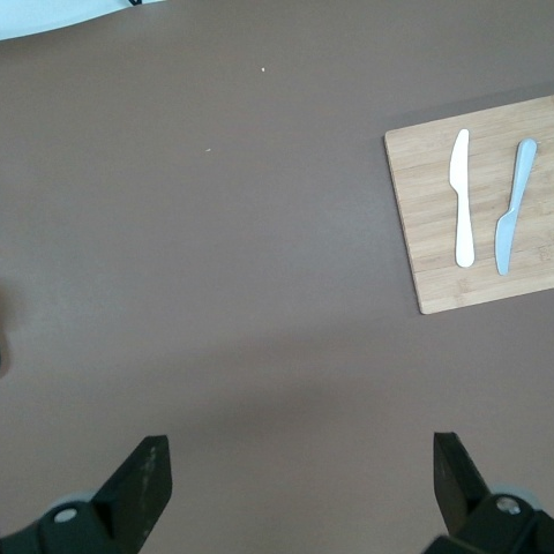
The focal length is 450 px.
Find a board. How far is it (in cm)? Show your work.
Location: (536, 196)
Edge pixels: (512, 104), (551, 287)
Span in the image = √((551 - 512)² + (287 - 104)²) = 187 px
True span ≈ 23.9 cm
Depth = focal length × true span / span in the image = 450 × 23.9 / 187 = 57.5 cm
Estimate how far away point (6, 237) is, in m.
0.596
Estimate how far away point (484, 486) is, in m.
0.114
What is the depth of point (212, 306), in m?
0.590
